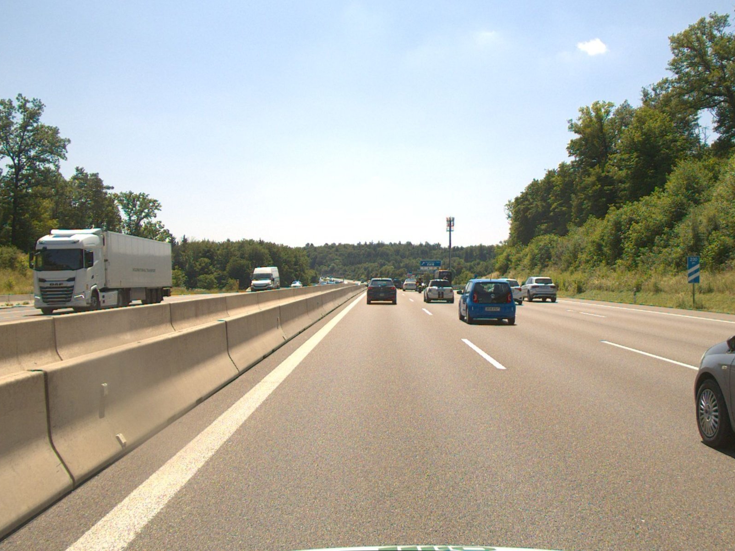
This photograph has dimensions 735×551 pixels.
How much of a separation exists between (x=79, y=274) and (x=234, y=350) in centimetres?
2844

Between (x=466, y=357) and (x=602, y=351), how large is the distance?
3336 millimetres

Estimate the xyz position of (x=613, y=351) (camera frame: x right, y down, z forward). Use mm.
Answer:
(5212, 1541, 15502)

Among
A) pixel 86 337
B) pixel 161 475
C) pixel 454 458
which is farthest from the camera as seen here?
pixel 86 337

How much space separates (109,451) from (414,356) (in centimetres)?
891

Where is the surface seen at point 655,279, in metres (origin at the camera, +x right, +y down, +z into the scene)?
(20.37, 0.31, 51.69)

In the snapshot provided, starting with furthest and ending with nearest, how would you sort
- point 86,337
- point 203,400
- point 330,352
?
point 330,352, point 86,337, point 203,400

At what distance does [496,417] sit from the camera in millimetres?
8081

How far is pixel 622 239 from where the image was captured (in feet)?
217

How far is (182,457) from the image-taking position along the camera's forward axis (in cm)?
639

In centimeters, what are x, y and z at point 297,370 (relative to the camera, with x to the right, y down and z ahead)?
(-114, 149, 1232)

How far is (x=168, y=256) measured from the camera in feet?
170

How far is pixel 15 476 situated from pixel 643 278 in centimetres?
5563

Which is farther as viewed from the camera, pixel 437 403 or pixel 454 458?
pixel 437 403

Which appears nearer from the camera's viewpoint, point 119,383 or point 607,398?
point 119,383

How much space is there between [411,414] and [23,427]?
14.4 feet

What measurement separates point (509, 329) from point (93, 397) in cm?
1666

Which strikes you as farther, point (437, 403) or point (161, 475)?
point (437, 403)

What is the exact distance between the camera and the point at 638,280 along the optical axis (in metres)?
55.4

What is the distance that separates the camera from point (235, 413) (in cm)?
841

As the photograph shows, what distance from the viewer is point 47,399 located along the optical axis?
5307 mm

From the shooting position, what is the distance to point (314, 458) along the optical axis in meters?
6.40

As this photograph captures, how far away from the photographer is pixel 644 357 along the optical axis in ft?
47.3
